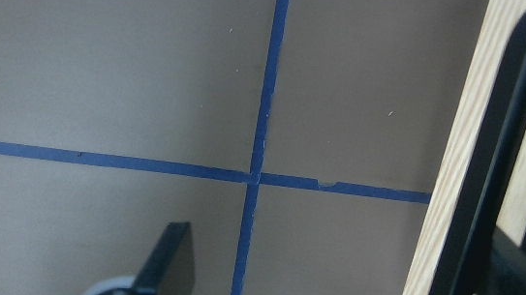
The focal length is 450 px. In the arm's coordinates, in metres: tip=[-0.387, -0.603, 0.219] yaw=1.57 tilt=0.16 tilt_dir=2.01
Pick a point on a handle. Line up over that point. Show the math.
Handle: pixel (491, 185)
Where the gripper would land: (276, 135)
Offset right in the image: about 0.037 m
Offset up in the image: about 0.026 m (as if seen from straight overhead; perspective puts the point's pixel below the landing spot)
Image right, in the arm's axes = (cos(yaw), sin(yaw)) = (cos(1.57), sin(1.57)) = (0.001, 1.000)
Image up, in the arm's axes = (-sin(yaw), cos(yaw)) = (-1.000, 0.001)
Move = offset right * image right + offset up * image up = 0.037 * (0.001, 1.000) + 0.026 * (-1.000, 0.001) = (-0.026, 0.037) m
New position = tip + move = (-0.387, -0.603) + (-0.026, 0.037) = (-0.413, -0.566) m
Distance to move = sqrt((-0.026)^2 + 0.037^2) = 0.045 m
Already lined up (within 0.02 m)? 0.045 >= 0.02, so no
